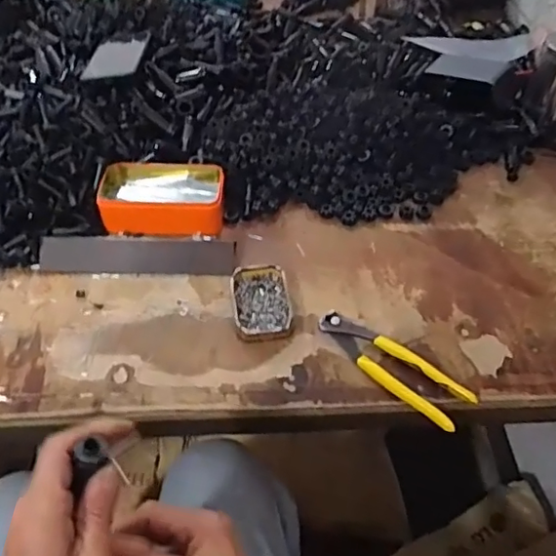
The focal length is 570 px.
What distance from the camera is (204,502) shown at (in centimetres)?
52.8

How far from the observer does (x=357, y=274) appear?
638mm

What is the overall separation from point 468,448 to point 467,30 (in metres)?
0.78

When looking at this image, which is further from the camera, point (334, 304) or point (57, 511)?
point (334, 304)

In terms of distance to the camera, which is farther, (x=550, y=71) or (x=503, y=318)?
(x=550, y=71)

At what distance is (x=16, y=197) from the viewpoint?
2.161 feet

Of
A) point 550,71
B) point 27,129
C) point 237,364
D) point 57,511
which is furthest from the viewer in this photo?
point 550,71

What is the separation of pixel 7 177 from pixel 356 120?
435 millimetres

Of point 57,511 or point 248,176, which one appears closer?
point 57,511

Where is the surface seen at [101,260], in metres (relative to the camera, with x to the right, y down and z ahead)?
(-0.199, -0.019, 0.640)

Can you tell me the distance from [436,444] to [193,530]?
0.90 metres

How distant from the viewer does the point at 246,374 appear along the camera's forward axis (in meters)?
0.55

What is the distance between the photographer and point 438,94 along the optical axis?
2.668ft

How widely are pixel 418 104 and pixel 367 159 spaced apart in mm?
129

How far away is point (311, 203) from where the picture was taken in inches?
27.65

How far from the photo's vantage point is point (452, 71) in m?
0.80

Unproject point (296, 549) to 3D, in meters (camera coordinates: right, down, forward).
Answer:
(0.019, 0.286, 0.597)

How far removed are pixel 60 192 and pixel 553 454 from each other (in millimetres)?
863

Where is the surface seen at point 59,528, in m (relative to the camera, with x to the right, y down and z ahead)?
(-0.119, 0.137, 0.309)

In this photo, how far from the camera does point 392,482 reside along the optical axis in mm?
1229

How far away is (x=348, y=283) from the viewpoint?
0.63 m

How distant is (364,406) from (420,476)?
75.5 centimetres

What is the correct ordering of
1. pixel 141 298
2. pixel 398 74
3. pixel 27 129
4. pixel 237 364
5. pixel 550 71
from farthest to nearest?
pixel 398 74, pixel 550 71, pixel 27 129, pixel 141 298, pixel 237 364
